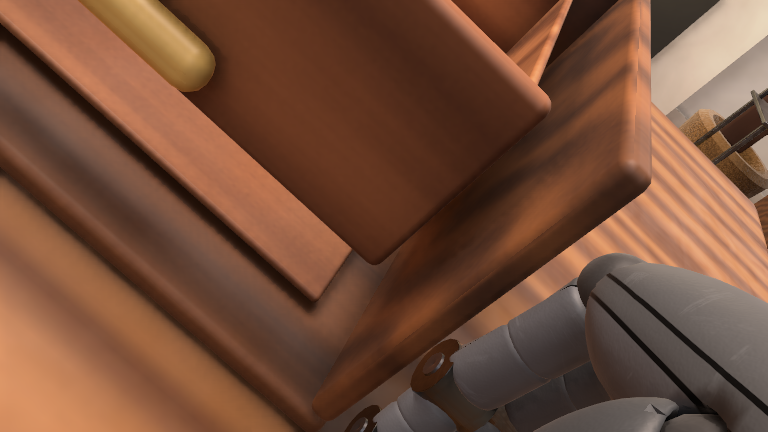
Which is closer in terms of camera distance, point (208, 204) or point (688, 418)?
point (688, 418)

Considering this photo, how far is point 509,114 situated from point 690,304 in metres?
0.076

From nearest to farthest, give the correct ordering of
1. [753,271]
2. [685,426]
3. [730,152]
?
1. [685,426]
2. [753,271]
3. [730,152]

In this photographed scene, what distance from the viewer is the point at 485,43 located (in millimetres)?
156

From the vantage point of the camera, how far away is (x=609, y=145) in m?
0.149

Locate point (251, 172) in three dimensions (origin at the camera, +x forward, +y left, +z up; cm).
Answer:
(22.9, 4.2, 1.4)

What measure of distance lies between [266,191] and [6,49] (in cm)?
8.4

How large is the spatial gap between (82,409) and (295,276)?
0.231 ft

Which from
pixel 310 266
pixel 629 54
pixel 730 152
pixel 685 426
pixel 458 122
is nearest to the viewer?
pixel 685 426

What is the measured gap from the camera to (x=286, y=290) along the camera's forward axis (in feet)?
0.709

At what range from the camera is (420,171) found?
0.174 meters

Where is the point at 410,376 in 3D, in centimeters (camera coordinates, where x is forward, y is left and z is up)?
(24.1, -0.9, -5.4)

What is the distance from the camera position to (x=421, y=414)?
0.138 m

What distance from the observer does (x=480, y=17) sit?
0.941 feet

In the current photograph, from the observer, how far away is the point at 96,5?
0.166 metres

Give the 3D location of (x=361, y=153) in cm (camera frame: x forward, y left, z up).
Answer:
(17.6, 0.6, 1.5)

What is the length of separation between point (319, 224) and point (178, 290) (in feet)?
0.190

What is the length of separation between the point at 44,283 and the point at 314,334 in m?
0.075

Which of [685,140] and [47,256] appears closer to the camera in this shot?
[47,256]

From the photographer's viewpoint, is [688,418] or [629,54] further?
[629,54]

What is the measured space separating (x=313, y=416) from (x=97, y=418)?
56mm

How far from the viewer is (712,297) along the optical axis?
0.306ft

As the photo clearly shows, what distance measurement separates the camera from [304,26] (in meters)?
0.165
